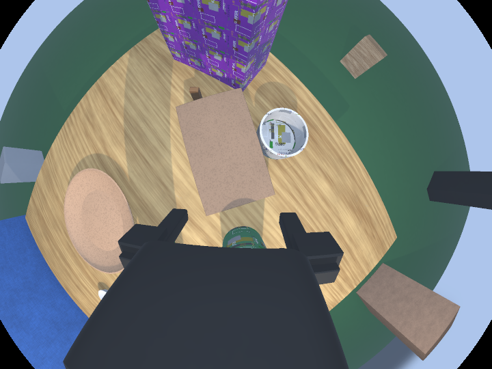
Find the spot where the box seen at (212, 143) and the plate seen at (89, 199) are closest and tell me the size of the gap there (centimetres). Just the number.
14
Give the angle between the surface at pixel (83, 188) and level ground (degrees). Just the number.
23
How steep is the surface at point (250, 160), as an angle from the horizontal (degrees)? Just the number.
0
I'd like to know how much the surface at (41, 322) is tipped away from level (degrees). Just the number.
90
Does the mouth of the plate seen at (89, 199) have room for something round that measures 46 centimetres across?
No
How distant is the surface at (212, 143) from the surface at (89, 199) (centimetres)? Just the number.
32
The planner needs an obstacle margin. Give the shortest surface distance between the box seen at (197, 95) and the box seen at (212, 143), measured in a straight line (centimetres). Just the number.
2
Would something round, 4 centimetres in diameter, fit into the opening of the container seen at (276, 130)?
Yes
